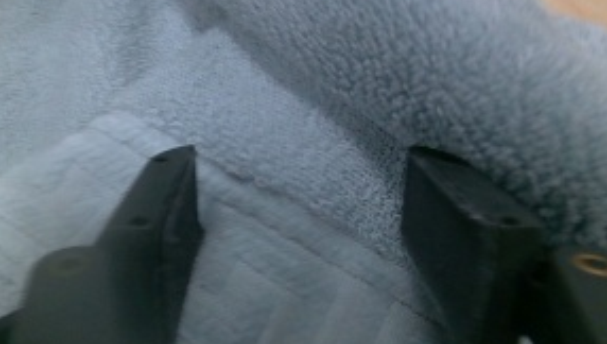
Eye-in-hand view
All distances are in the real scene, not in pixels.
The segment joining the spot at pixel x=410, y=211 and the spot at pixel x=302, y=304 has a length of 2.9 cm.
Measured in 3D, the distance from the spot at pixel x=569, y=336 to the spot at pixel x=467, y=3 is 6.6 cm.
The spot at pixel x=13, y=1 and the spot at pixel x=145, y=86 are 7.8 cm apart.
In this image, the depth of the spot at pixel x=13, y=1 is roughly 16.1 cm.
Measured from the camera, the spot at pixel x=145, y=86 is 13.3 cm away.
